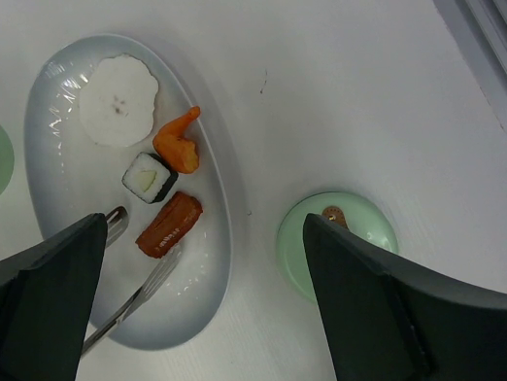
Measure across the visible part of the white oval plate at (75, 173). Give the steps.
Physical span ≈ 31.4 cm
Edges: (94, 37), (161, 348)
Span in pixels = √((161 - 94)² + (348 - 37)²) = 318 px
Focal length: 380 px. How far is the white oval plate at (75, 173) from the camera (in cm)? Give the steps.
Depth = focal length · physical span / span in pixels = 380 · 31.4 / 318 = 37.5 cm
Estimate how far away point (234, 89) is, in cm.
38.6
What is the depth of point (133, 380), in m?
0.398
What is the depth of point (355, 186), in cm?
36.1
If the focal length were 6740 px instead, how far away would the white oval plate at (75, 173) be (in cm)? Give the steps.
Depth = focal length · physical span / span in pixels = 6740 · 31.4 / 318 = 665.5 cm
